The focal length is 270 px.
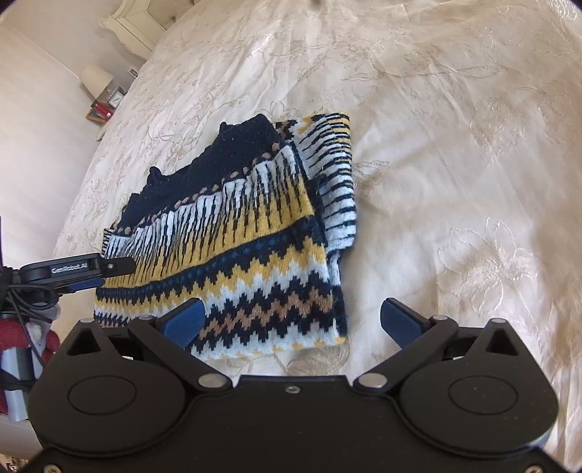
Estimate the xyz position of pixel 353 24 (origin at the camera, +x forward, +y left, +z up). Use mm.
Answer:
(324, -94, 342)

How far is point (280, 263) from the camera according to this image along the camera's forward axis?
20.9cm

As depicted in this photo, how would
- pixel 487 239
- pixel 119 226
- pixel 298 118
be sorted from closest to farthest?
pixel 487 239, pixel 298 118, pixel 119 226

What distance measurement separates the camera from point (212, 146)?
32.3 centimetres

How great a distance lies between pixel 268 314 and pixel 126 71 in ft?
7.029

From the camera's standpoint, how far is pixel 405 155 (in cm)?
20.6

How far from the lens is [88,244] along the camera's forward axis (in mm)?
489

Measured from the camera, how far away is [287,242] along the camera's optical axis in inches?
8.38

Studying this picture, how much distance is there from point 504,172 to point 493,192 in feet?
0.068

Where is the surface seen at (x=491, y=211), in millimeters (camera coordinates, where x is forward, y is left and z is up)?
(152, -136, 19)

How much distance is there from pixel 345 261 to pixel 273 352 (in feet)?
0.285

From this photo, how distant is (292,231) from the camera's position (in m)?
0.211

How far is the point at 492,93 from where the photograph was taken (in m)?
0.160

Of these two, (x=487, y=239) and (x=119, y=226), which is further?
(x=119, y=226)

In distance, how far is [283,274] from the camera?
20.6 cm

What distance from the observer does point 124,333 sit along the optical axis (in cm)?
7.5

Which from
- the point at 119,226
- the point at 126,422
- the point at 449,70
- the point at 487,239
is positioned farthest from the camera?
the point at 119,226

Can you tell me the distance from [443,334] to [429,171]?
0.157 meters

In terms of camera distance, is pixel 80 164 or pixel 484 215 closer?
pixel 484 215

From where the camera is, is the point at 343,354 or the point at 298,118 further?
the point at 298,118

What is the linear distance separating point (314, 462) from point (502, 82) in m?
0.272

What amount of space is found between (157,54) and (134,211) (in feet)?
3.653

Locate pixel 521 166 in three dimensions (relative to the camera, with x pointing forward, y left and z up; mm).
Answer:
(143, -168, 54)
